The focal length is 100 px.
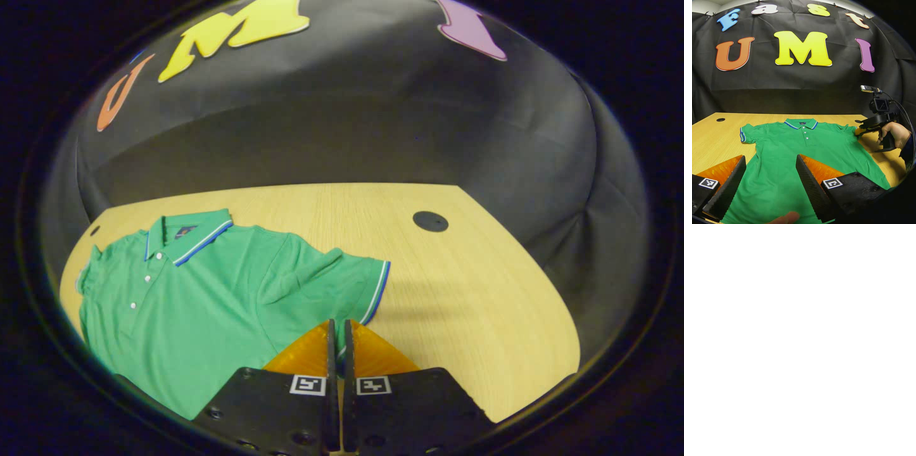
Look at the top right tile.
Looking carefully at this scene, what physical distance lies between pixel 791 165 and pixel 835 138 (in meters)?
0.20

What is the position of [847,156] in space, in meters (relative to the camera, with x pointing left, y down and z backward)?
(-0.141, 0.143, -0.252)

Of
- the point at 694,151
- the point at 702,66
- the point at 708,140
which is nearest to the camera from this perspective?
the point at 694,151

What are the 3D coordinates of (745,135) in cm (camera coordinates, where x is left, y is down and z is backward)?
(19.0, 9.1, -27.8)

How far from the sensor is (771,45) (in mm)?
445

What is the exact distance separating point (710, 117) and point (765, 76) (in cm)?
42.6

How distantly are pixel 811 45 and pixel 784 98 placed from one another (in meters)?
0.41

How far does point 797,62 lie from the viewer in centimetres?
49.9

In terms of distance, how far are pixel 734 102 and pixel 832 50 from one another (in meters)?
0.72

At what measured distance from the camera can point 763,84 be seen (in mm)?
496

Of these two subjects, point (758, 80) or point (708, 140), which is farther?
point (758, 80)

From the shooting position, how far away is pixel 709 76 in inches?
15.60

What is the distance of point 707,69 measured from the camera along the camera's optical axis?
370 millimetres

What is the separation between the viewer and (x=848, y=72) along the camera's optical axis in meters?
0.56

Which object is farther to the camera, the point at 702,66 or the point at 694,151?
the point at 702,66

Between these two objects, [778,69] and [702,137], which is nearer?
[702,137]

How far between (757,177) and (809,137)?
0.740 ft

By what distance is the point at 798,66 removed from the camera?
1.656 feet

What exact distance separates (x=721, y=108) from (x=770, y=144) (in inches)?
19.72

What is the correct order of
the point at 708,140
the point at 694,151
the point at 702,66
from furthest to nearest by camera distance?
the point at 702,66 → the point at 708,140 → the point at 694,151

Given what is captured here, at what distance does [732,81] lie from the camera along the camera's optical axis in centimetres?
45.3

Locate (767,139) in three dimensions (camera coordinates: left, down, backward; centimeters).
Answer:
(11.2, 10.1, -29.2)

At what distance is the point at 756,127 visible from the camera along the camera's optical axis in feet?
1.19
